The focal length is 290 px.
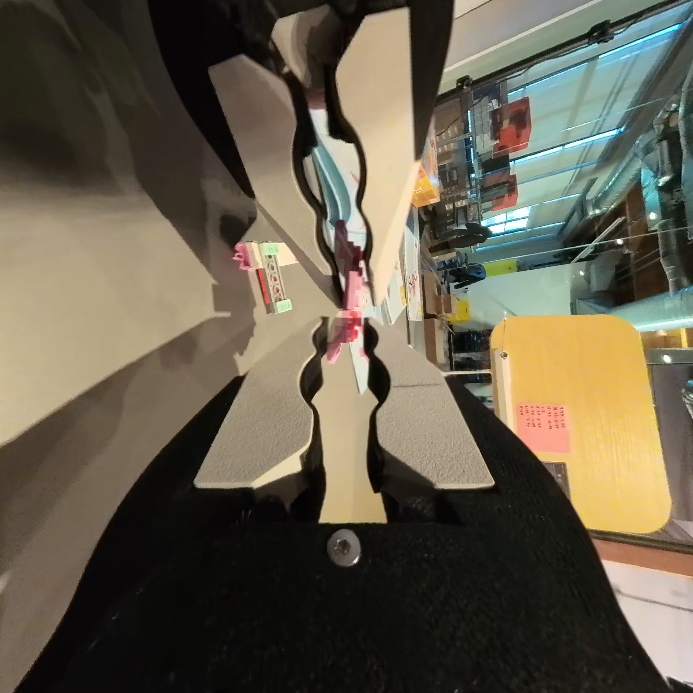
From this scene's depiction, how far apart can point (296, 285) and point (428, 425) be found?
19.6cm

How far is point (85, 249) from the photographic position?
0.118 meters

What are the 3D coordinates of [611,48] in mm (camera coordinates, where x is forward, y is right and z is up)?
(3036, 2769, 3115)

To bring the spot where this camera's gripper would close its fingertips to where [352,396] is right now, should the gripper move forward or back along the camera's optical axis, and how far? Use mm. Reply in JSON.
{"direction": "forward", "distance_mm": 179}

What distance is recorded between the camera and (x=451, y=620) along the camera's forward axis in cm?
4.2

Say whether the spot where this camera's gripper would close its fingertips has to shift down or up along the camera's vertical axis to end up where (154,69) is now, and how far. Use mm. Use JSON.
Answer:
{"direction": "up", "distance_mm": 128}

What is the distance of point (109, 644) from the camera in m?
0.040

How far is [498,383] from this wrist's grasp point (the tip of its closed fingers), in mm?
439

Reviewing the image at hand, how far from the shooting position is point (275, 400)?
86 millimetres

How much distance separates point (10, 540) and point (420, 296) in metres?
0.693

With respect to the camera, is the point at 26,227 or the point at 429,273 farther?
the point at 429,273

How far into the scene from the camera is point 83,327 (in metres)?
0.116

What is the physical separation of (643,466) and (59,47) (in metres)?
0.730

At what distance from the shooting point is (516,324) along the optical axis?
1.721ft

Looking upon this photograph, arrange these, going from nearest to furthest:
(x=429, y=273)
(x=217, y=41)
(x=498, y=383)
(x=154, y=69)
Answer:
(x=217, y=41) < (x=154, y=69) < (x=498, y=383) < (x=429, y=273)

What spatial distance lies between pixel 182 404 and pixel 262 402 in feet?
0.294

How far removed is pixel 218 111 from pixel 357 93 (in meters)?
0.049

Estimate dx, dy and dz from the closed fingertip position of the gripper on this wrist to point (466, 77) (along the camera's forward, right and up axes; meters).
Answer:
(0.640, 0.328, 0.720)

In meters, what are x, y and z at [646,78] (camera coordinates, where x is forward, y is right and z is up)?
(3.400, 3.514, 3.138)

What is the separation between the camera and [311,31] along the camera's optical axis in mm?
101

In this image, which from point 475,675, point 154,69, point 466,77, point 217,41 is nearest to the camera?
point 475,675

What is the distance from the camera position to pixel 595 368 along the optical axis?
0.489 metres

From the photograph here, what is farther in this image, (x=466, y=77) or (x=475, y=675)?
(x=466, y=77)

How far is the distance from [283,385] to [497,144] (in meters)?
4.529

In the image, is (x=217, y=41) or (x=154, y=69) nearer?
(x=217, y=41)

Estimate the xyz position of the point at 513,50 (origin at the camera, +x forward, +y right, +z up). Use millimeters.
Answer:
(2635, 1513, 2681)

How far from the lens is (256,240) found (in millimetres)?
207
